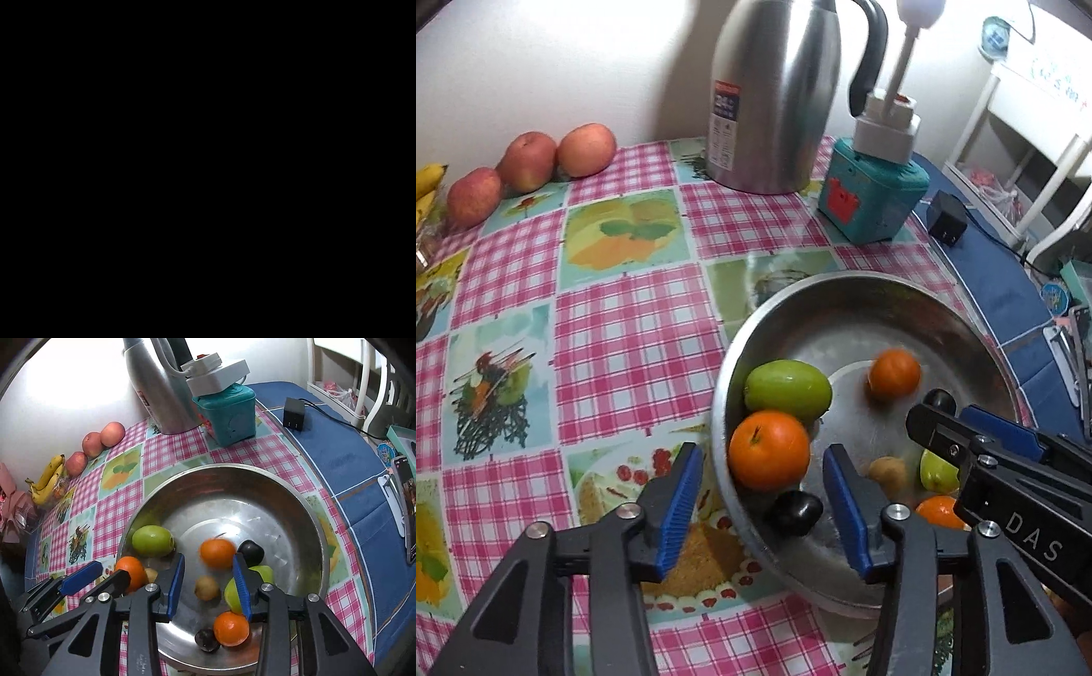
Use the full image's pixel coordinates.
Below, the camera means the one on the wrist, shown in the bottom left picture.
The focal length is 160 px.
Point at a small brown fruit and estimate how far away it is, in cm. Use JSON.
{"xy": [207, 587], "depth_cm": 14.7}
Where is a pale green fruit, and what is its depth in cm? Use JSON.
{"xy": [231, 594], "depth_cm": 12.8}
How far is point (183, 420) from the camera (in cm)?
26.8
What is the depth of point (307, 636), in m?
0.045
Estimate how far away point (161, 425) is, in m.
0.281
